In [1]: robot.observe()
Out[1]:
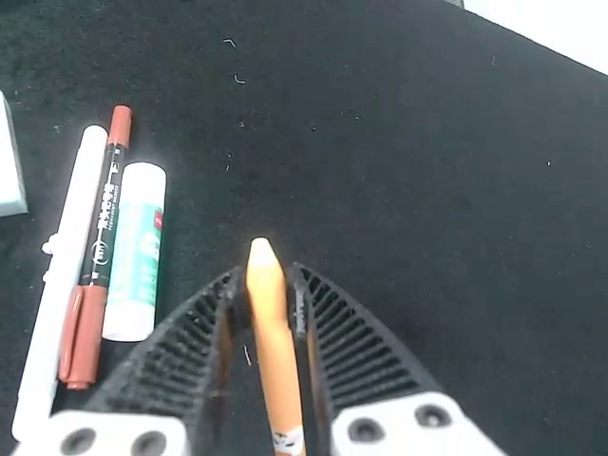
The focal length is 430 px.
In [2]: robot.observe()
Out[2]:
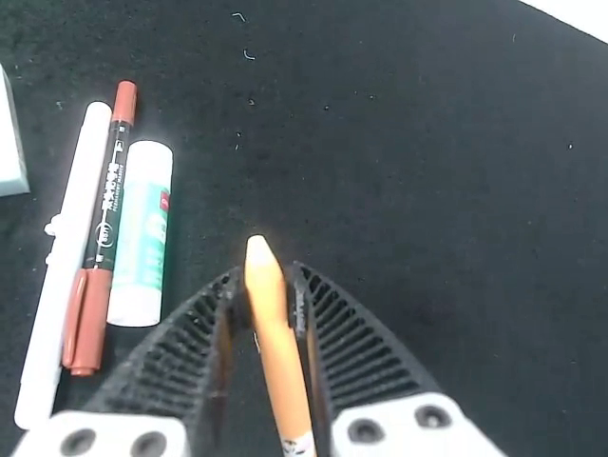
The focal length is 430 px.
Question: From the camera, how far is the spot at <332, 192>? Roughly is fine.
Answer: 24 centimetres.

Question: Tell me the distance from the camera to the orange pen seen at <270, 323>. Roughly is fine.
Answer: 13 centimetres.

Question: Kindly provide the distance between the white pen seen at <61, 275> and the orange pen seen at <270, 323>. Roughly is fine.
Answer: 9 centimetres.

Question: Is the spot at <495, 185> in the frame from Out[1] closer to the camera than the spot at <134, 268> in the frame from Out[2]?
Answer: No.

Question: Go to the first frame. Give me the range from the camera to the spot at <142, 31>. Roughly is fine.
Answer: 26 centimetres.

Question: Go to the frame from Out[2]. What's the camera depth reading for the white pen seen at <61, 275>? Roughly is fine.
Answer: 17 centimetres.

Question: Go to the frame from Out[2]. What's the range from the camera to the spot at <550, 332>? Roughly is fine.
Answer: 24 centimetres.

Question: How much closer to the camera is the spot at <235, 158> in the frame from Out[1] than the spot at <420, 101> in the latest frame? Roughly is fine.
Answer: 4 centimetres.

